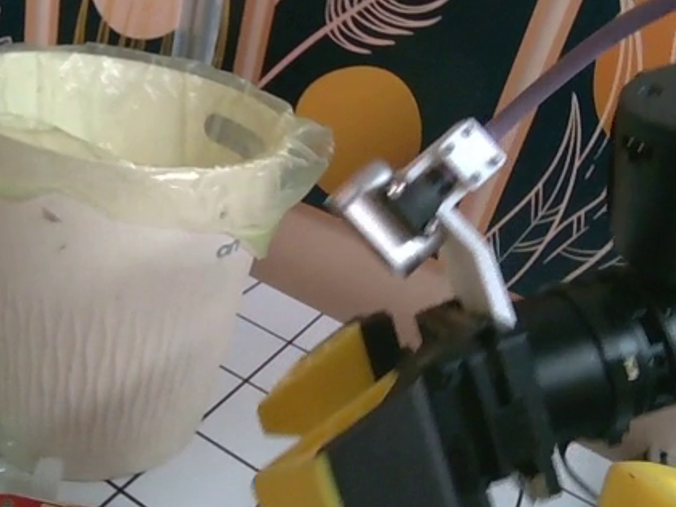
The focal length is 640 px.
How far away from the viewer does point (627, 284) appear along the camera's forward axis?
0.25m

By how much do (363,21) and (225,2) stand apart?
196 mm

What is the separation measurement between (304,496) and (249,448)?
0.43m

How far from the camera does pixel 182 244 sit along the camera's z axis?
0.42 metres

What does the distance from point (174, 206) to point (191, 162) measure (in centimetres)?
23.3

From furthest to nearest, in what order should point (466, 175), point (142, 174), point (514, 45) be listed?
point (514, 45) → point (142, 174) → point (466, 175)

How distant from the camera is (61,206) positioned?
1.229ft

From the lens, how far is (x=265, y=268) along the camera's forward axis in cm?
93.9

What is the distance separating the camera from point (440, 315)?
0.817 ft

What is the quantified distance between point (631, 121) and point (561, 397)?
96 millimetres

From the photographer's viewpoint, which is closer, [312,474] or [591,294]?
[312,474]

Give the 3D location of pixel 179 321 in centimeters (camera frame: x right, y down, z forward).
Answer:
(-11.6, 5.0, 45.5)

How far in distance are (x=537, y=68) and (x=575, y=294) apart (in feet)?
1.76

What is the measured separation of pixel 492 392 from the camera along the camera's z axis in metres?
0.20

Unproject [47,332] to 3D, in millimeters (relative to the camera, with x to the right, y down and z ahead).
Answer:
(-205, 56, 430)

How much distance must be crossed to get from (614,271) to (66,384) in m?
0.38

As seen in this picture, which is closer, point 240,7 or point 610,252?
point 610,252

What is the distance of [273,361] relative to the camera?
73.3cm

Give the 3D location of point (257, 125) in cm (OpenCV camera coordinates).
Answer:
(-7.1, -11.2, 55.7)

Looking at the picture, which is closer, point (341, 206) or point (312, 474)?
point (312, 474)

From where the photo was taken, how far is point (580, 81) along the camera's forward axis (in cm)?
70.9

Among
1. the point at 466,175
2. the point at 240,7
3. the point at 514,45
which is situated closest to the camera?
the point at 466,175

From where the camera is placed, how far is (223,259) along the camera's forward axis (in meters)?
0.45
